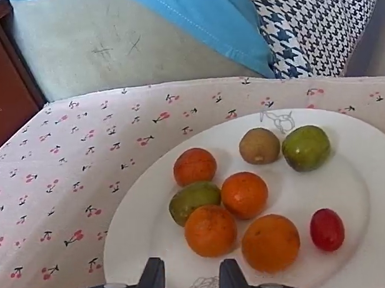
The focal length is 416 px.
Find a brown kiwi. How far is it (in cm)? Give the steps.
Position in the image: (257, 145)
Edges: (259, 128), (259, 164)
Span in pixels = 164 - 128 = 36 px
True span ≈ 2.6 cm
Depth = focal length · true span / span in pixels = 416 · 2.6 / 36 = 30.0 cm
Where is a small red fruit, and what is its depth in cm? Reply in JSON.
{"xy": [327, 228], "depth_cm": 21.5}
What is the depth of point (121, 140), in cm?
40.6
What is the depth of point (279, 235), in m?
0.214
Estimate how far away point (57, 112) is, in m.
0.515
